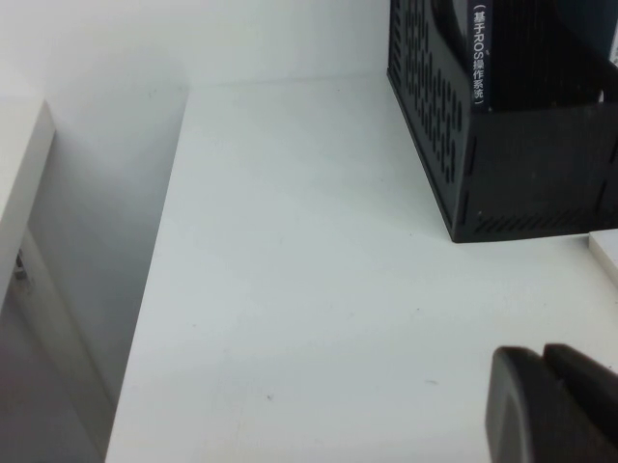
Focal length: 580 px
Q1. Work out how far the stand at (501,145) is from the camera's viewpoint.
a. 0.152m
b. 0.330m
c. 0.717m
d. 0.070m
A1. b

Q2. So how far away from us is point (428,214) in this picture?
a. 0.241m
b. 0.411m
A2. b

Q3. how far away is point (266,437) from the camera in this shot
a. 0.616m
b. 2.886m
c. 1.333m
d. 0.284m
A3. d

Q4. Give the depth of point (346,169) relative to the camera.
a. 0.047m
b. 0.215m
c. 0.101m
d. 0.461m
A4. d

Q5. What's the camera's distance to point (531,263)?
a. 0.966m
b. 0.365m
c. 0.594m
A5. b

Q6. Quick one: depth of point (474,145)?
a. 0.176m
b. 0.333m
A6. b

